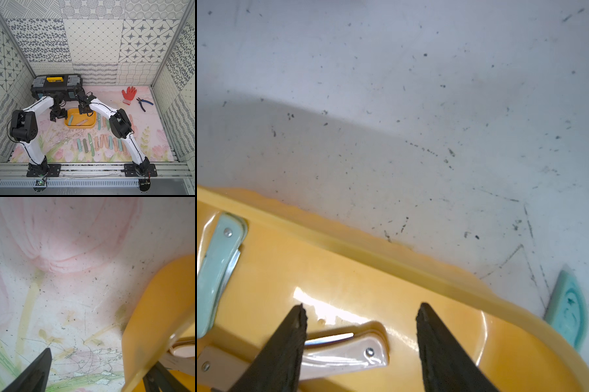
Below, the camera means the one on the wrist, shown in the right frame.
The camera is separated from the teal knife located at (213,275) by 0.141 m.
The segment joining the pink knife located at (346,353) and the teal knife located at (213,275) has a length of 0.109 m.
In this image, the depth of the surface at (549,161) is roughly 0.148 m.
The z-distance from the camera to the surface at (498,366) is 0.147 m.
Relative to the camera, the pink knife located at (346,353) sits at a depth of 0.148 m.
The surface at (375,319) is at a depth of 0.155 m.
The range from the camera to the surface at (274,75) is 0.143 m.
